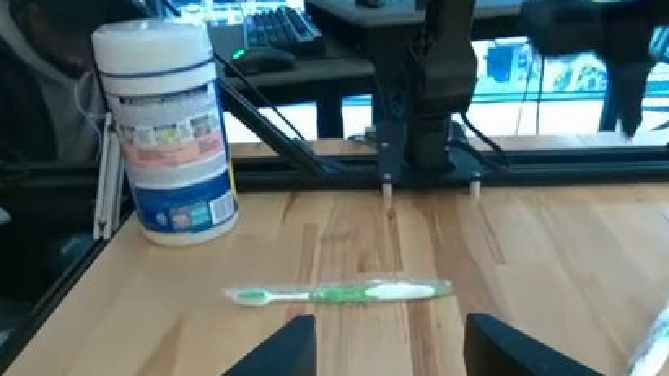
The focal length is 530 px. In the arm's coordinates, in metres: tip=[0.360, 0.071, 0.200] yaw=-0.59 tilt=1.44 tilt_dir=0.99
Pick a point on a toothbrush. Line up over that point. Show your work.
Toothbrush: at (368, 292)
Spot straight below the gripper: below the image
Gap right in the image ≈ -0.008 m
Gap up in the image ≈ 0.304 m
Image right, in the arm's axes = (cos(yaw), sin(yaw)) = (cos(-0.59), sin(-0.59)) = (0.831, -0.556)
Image up, in the arm's axes = (-sin(yaw), cos(yaw)) = (0.556, 0.831)
Move = gap right * image right + gap up * image up = -0.008 * (0.831, -0.556) + 0.304 * (0.556, 0.831) = (0.162, 0.257) m
New position = tip + move = (0.360, 0.071) + (0.162, 0.257) = (0.522, 0.328) m
Distance to move = sqrt(0.162^2 + 0.257^2) = 0.304 m
Lined up before the move (within 0.02 m)? 0.304 >= 0.02, so no
